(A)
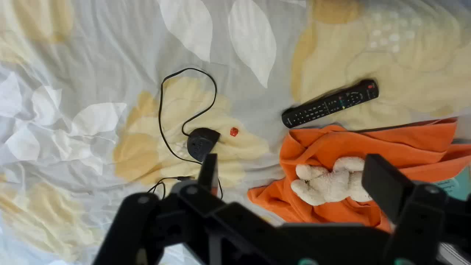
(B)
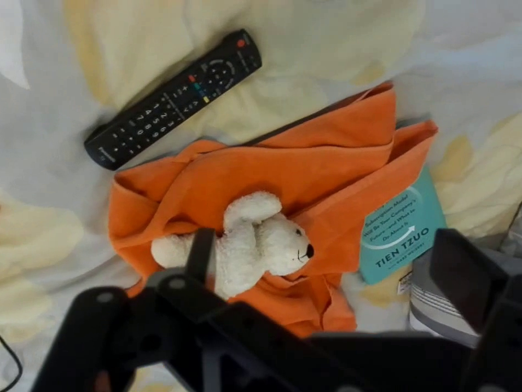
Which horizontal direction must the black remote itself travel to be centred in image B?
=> right
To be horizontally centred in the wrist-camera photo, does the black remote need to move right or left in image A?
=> left
